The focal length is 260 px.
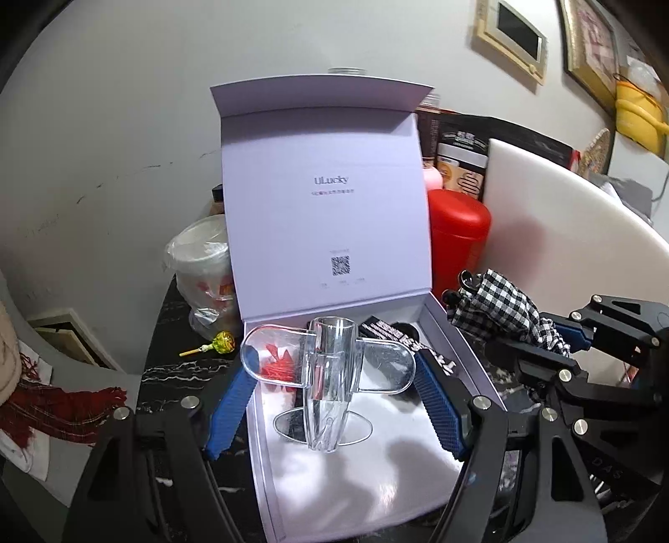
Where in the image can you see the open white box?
(418, 472)

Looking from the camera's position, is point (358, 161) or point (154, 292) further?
point (154, 292)

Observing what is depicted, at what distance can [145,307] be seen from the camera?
0.50 m

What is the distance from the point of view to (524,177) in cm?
21.2

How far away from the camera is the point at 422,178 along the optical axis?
27.1 centimetres

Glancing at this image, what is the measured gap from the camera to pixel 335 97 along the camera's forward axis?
0.22m

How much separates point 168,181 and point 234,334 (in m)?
0.30

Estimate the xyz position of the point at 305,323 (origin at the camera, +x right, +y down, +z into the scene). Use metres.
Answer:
(-0.030, 0.044, 0.280)

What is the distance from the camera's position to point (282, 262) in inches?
10.16

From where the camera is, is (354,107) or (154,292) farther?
(154,292)

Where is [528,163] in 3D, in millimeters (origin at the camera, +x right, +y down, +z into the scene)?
(215, -131, 199)

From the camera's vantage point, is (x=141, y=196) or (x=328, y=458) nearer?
(x=328, y=458)

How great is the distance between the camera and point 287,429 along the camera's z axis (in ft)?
0.74

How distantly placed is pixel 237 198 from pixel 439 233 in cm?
22.8

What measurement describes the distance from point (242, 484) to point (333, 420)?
0.18 metres

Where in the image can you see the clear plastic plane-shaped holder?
(328, 376)

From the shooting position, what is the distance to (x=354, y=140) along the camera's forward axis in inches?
9.78

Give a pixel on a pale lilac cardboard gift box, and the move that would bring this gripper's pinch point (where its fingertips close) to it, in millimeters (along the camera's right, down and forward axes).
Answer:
(326, 217), offset (-6, -102, 128)

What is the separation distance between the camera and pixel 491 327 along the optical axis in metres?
0.11

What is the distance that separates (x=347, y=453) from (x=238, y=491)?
115mm
